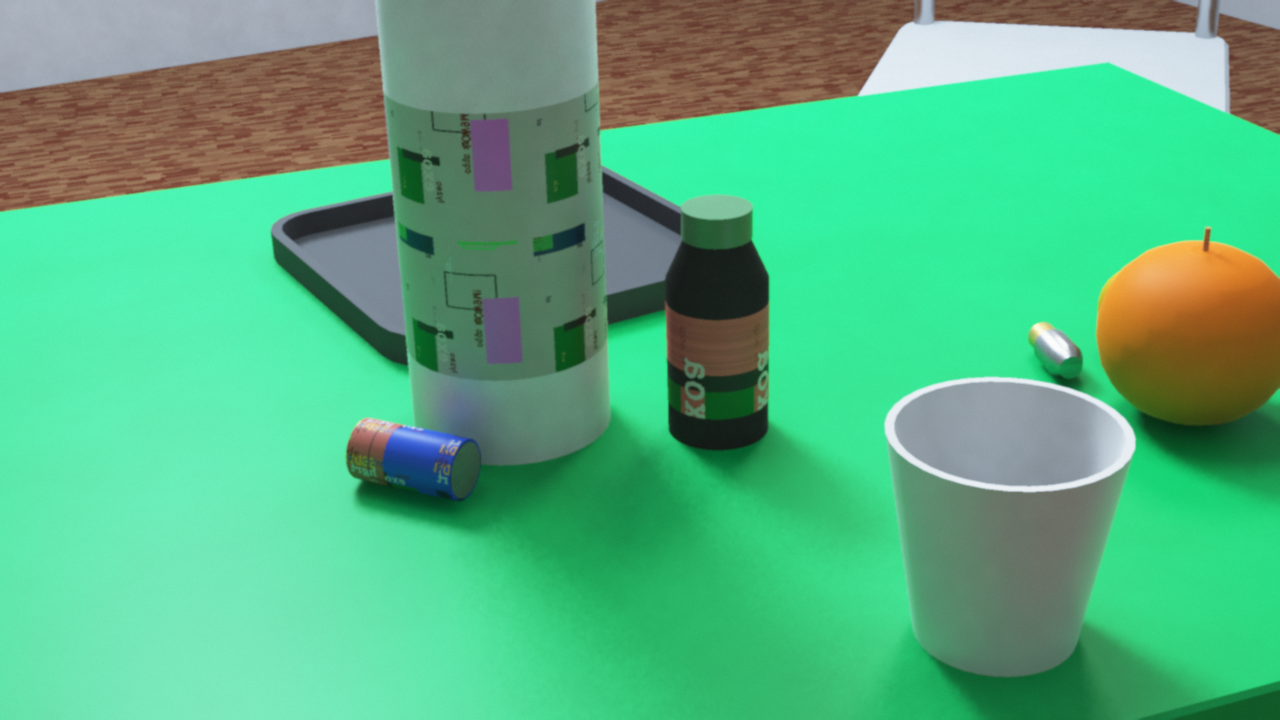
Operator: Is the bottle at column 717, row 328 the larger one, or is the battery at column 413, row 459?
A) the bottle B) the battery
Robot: A
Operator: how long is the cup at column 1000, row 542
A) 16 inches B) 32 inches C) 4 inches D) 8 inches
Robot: C
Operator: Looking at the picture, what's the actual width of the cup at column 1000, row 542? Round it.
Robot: 3 inches
